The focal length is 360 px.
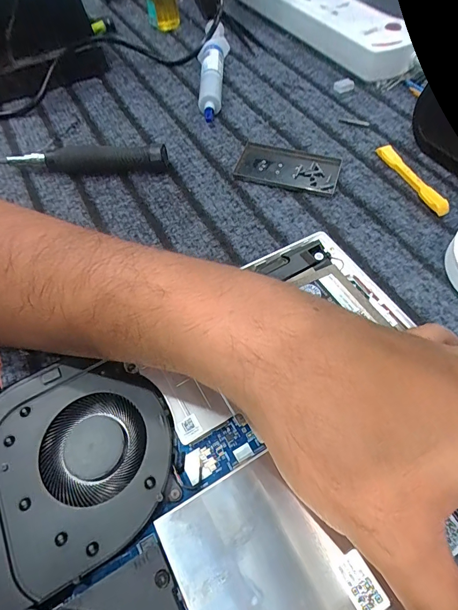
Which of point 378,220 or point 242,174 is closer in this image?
point 378,220

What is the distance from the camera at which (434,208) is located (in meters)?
0.259

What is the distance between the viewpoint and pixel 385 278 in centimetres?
23.5

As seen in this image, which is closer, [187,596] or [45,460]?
[187,596]

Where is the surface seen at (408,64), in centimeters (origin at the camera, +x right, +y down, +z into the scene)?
(17.0, -22.8, 34.3)

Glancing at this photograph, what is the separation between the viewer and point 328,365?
10.0cm

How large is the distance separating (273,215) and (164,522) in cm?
20.6

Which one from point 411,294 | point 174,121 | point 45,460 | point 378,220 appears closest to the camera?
point 45,460

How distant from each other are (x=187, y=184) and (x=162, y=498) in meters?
0.225

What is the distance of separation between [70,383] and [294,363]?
0.429 ft

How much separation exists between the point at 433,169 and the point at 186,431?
0.274 meters

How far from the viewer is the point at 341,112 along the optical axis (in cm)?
33.0

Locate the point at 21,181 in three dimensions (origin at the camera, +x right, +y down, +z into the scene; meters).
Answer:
(-0.176, -0.104, 0.306)

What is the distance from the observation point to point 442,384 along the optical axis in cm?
10.3

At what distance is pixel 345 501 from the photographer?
98 mm

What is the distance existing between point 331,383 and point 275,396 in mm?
15

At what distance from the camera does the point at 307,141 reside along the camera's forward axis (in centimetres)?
30.9

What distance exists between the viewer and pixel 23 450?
168 millimetres

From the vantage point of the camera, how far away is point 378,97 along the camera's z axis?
338 mm

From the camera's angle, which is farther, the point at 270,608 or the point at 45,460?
the point at 45,460

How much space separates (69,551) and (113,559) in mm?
19

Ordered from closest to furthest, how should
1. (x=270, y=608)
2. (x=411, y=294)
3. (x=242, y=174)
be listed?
(x=270, y=608)
(x=411, y=294)
(x=242, y=174)

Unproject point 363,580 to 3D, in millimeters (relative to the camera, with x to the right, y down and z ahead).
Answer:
(51, 104, 137)
